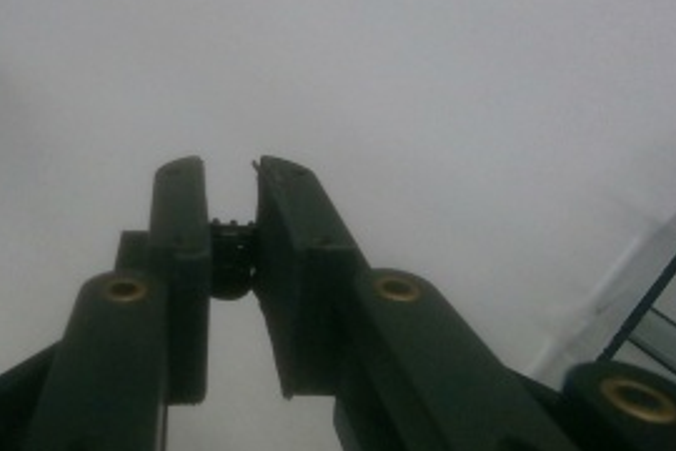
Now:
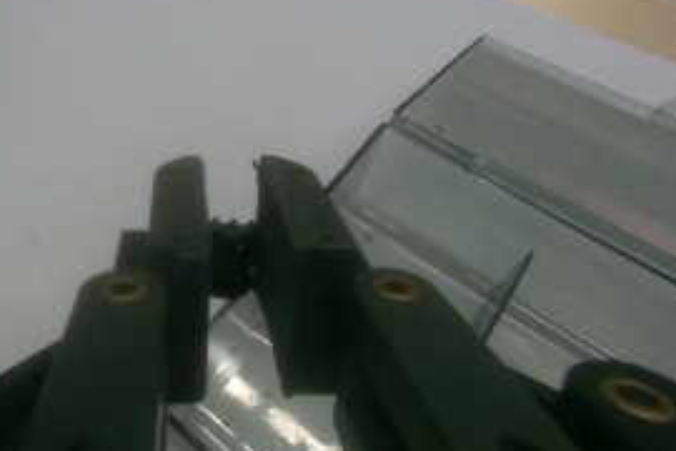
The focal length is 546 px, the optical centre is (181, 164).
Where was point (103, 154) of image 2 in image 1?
[349, 145]
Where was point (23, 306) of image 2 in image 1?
hidden
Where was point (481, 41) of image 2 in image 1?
out of view
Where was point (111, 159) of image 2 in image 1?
[359, 151]
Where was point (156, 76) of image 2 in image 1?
[396, 68]
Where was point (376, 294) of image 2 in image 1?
on the gripper
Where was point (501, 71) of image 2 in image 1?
out of view
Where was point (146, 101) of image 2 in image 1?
[389, 93]
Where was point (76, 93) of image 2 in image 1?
[309, 78]
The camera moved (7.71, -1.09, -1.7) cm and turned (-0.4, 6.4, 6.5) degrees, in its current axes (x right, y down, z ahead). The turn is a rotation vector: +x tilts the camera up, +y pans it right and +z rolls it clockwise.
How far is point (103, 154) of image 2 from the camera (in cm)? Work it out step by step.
Same point in image 1: (349, 145)
Lens distortion: small
With the camera's turn undone = (349, 145) rotated by (0.4, -6.4, -6.5) degrees = (281, 127)
Parallax in x = 281 - 103 = 178 px
Pixels from centre = 281 - 181 = 100 px
Depth = (focal length * move right - pixels from centre * move ahead) / parallax = (546 * 7.71 - 100 * (-1.7)) / 178 = (4209.66 - (-170)) / 178 = 4379.66 / 178 = 24.6 cm
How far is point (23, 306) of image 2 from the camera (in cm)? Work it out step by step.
Same point in image 1: hidden, so can't triangulate
Depth by eye ~ 20.2 cm
